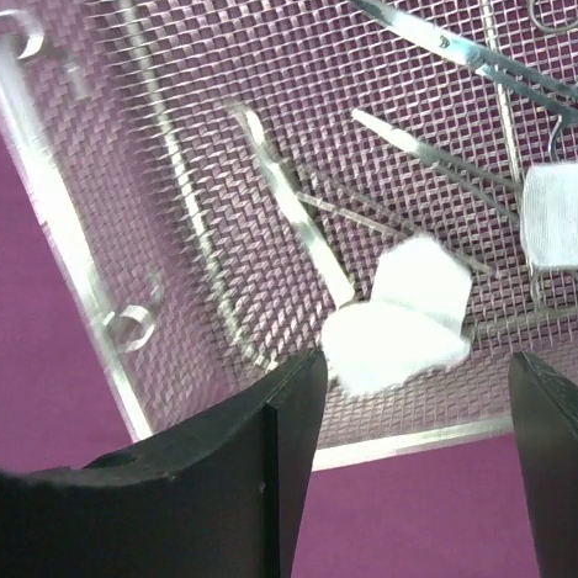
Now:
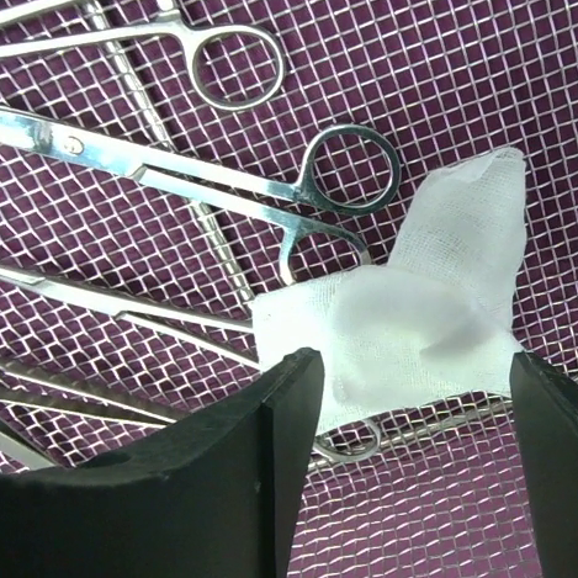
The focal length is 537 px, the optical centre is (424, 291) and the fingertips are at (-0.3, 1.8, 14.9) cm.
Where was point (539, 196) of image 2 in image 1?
out of view
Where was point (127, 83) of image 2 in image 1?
[485, 10]
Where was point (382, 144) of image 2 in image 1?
out of view
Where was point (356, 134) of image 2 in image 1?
out of view
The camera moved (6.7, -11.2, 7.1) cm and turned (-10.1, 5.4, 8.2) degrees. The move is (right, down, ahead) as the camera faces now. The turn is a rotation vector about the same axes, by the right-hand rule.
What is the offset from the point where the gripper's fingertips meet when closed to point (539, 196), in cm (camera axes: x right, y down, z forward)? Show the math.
In image 1: out of view, so can't triangulate
Estimated depth ≈ 16.7 cm
Right of the camera = (x - centre x) × depth / focal length = (539 - 424) × 16.7 / 537 = 3.6 cm
Down from the camera = (y - centre y) × depth / focal length = (196 - 291) × 16.7 / 537 = -3.0 cm
From the fingertips = (right, down, depth) - fingertips = (3.6, -3.0, 16.7) - (-0.3, 1.8, 14.9) = (3.9, -4.8, 1.8) cm
Between the fingers? no
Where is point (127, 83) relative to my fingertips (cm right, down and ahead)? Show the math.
In image 1: (485, 10)
Lens distortion: small
Without the rotation = (485, 10) rotated by (10.1, -5.4, -8.2) degrees = (386, -126)
Parallax in x = 386 - 127 = 259 px
Pixels from centre = 386 - 424 = -38 px
Depth = (focal length × move right - pixels from centre × move ahead) / parallax = (537 × 6.7 - (-38) × 7.1) / 259 = (3597.9 - (-269.8)) / 259 = 3867.7 / 259 = 14.9 cm
Right of the camera ≈ -8.4 cm
Down from the camera ≈ -5.9 cm
From the fingertips = (right, down, depth) - fingertips = (-8.4, -5.9, 14.9) - (-0.3, 1.8, 14.9) = (-8.1, -7.7, 0.0) cm
Between the fingers? no
